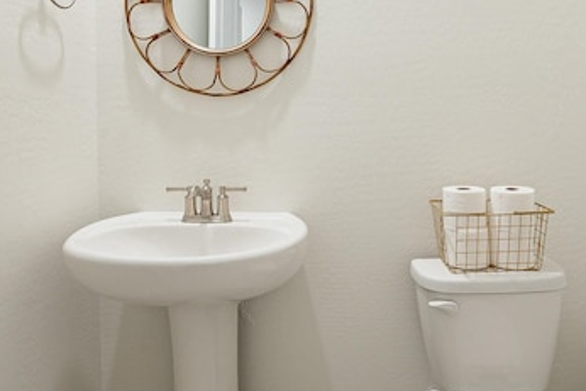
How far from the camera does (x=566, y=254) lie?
1.46 m

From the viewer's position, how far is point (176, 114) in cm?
154

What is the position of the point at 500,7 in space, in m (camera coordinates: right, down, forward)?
(0.59, -0.54, 1.39)

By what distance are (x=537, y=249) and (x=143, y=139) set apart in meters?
1.13

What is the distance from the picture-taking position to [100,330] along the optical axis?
1.66m

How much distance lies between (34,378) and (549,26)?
5.29ft

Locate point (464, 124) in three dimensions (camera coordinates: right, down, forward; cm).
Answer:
(50, -21, 144)

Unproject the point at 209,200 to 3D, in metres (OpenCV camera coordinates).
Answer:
(-0.22, 0.01, 1.46)

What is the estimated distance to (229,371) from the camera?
138cm

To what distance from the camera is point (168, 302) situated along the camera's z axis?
3.70ft

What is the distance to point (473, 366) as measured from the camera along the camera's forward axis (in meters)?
1.29

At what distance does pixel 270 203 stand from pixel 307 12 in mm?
563

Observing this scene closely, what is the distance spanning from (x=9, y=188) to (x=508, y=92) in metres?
1.28

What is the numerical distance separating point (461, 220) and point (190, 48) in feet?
2.94

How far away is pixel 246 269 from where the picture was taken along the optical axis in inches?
43.1

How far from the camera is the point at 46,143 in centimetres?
134

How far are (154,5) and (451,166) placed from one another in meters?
0.98

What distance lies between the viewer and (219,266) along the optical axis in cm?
107
